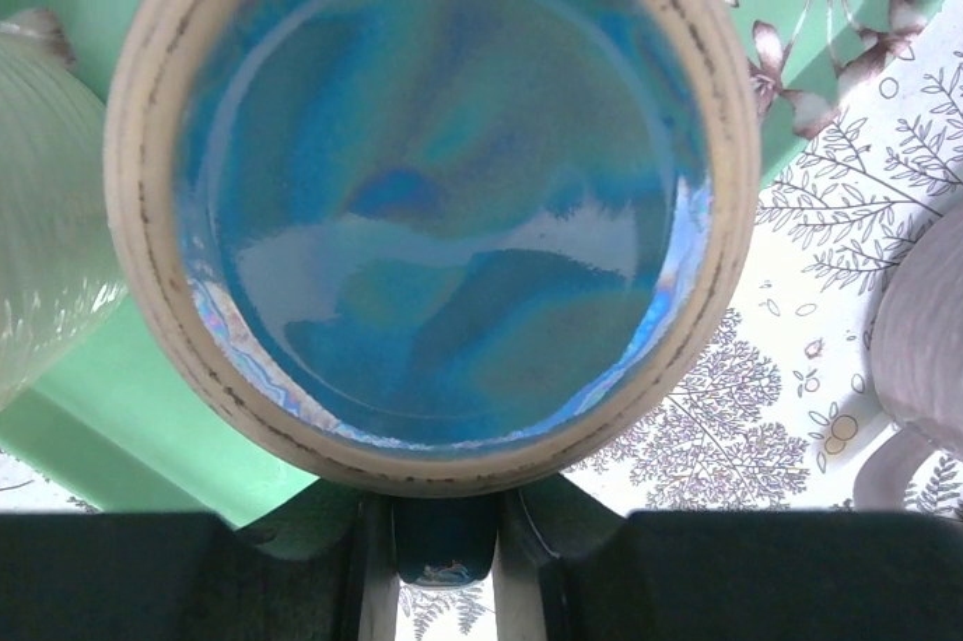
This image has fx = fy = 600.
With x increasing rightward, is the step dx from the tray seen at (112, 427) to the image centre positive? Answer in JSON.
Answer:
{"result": "yes"}
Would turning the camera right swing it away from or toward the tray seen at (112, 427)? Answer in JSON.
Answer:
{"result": "away from"}
